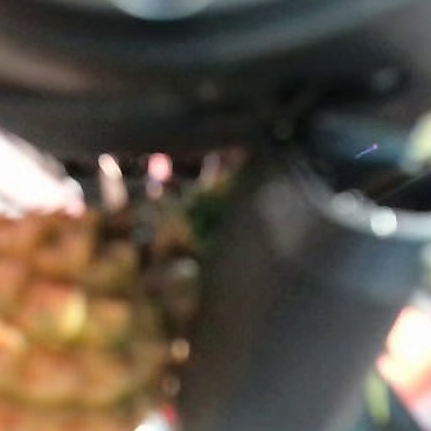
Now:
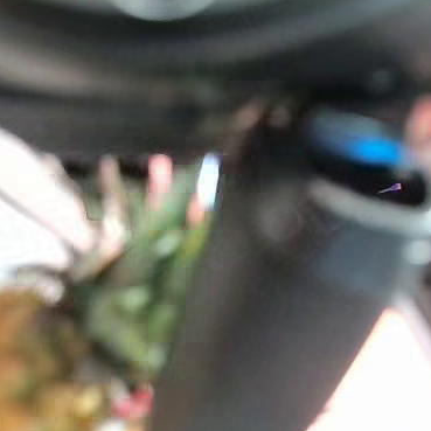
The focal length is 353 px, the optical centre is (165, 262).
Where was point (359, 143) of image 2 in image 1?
moved
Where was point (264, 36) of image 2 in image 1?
on the gripper
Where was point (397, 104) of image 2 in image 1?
on the gripper
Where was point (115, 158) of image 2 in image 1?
on the gripper
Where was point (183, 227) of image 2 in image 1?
hidden
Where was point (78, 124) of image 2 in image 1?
on the gripper
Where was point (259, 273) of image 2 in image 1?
on the gripper
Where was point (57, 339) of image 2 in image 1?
moved
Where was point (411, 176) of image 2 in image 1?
on the gripper
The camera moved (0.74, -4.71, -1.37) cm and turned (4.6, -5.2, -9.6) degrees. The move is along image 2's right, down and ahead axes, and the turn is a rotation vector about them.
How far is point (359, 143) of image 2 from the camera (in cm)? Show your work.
In image 1: it moved, so can't triangulate
Depth by eye: about 6.1 cm
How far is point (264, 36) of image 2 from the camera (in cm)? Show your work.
In image 1: it moves with the camera, so can't triangulate
Depth by eye: about 5.0 cm
